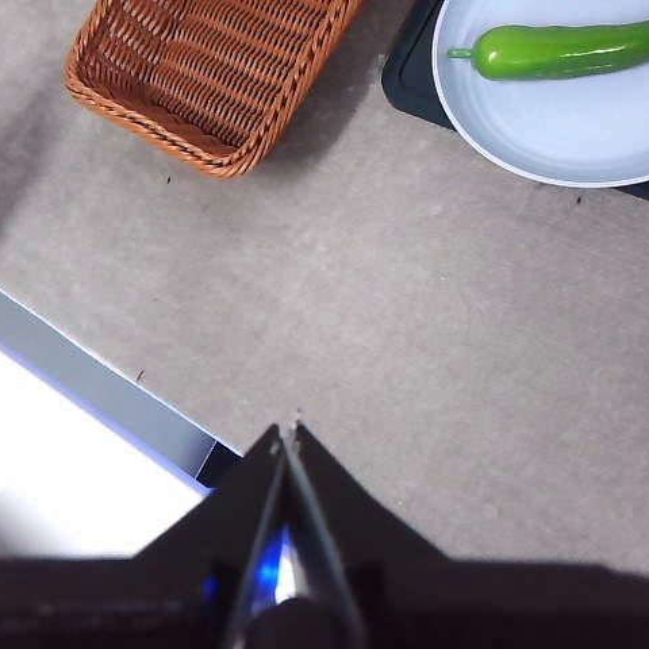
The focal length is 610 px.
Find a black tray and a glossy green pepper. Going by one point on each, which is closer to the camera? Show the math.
Black tray: at (409, 84), depth ≈ 43.1 cm
Glossy green pepper: at (511, 50), depth ≈ 37.5 cm
Depths: 37.5 < 43.1
Closer: glossy green pepper
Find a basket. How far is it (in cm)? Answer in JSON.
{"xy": [208, 77], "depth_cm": 48.3}
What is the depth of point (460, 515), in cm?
37.6
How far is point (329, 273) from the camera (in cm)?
43.2
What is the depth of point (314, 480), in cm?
10.1
